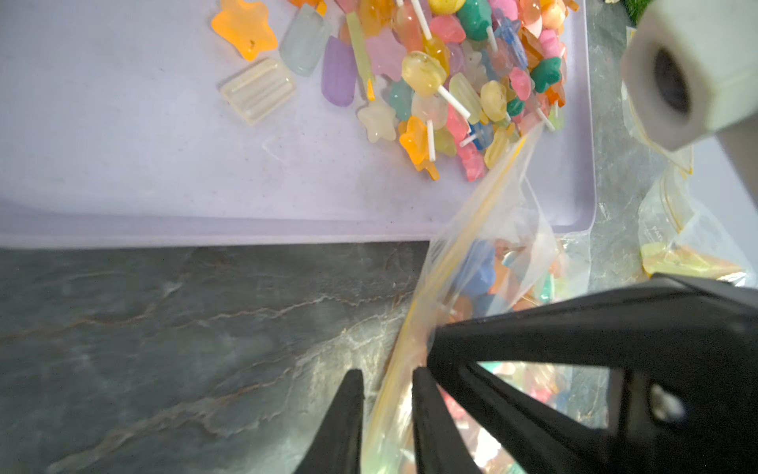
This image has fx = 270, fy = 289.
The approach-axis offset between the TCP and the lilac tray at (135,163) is 2.2 cm.
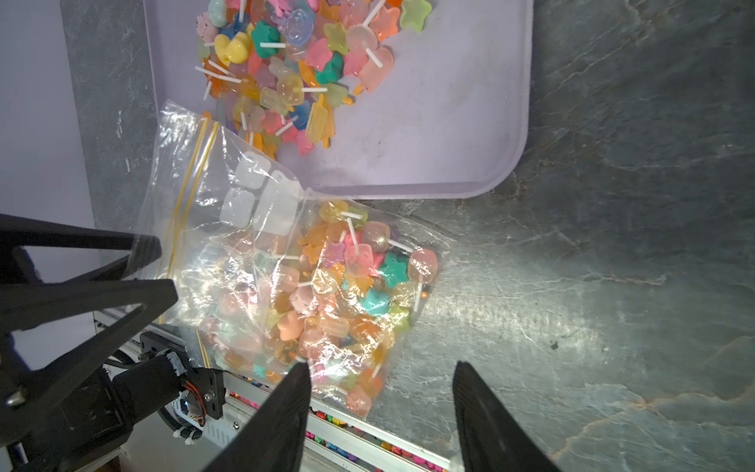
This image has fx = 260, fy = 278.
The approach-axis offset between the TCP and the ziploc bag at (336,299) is 10.2 cm.
